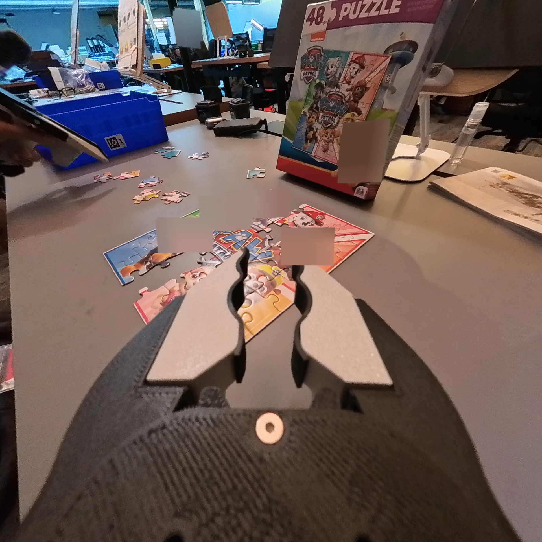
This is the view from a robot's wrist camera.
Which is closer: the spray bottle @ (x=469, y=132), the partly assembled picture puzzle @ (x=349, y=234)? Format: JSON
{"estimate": "partly assembled picture puzzle"}
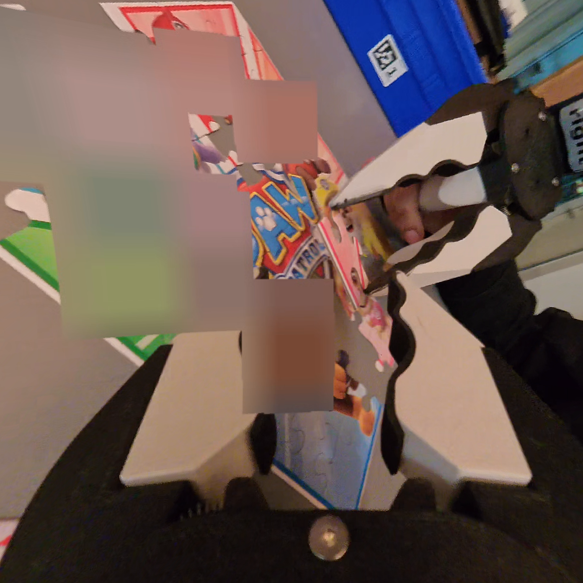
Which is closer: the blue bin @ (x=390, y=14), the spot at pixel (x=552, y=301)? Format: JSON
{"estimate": "blue bin @ (x=390, y=14)"}
